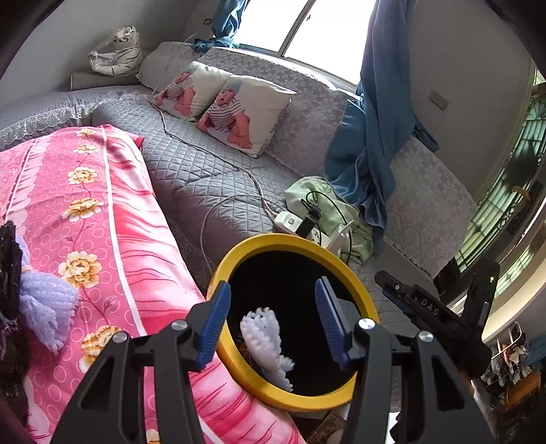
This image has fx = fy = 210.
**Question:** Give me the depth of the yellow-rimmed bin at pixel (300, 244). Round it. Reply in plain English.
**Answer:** The depth is 35 centimetres.

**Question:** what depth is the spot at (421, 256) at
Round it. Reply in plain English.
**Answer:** About 79 centimetres from the camera.

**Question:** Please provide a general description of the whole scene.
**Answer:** The photo shows an indoor seating area with a grey quilted sofa, printed cushions and blue curtains beside a bright window. A table with a pink floral covering stands on the left, next to a round container with a yellow rim and a dark interior. Black gripper fingers extend into the view from the bottom.

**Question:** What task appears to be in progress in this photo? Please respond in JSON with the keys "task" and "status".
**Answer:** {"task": "placing items into a round container", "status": "the open gripper is positioned over the container, with a crumpled pale item visible inside it"}

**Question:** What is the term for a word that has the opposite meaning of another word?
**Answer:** Such a word is called an antonym.

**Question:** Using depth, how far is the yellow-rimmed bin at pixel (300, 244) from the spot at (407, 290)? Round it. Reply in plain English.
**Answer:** Looks like 20 centimetres.

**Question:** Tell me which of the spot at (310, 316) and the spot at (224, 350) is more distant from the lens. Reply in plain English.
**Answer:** The spot at (310, 316) lies farther out.

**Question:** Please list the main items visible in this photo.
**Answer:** Sofa, cushions, curtains, window, table with floral cloth, round container, cables, gripper fingers.

